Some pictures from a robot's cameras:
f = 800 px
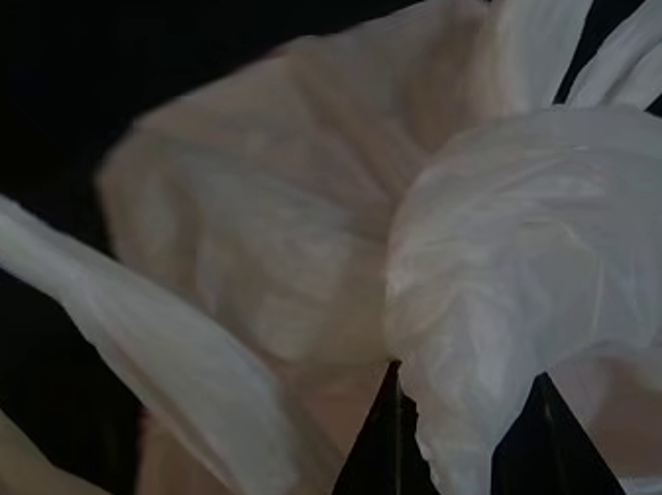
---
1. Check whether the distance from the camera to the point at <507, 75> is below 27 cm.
Yep.
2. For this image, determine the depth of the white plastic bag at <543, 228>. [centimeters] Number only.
8.6
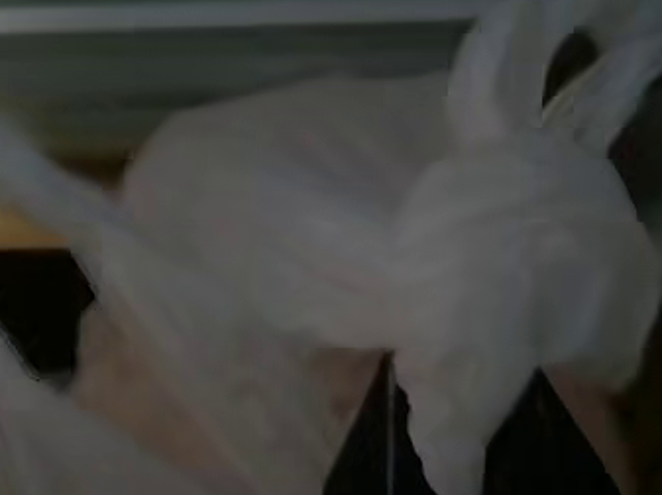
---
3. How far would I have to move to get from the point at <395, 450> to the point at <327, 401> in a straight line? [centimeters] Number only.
3.7
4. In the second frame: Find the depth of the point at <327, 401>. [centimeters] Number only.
11.2
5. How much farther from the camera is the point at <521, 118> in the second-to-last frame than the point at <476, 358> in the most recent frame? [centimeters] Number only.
2.2
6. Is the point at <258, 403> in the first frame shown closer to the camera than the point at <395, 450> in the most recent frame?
Nope.
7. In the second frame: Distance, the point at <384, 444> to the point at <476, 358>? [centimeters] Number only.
1.2
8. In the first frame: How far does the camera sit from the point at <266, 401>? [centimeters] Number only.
10.6
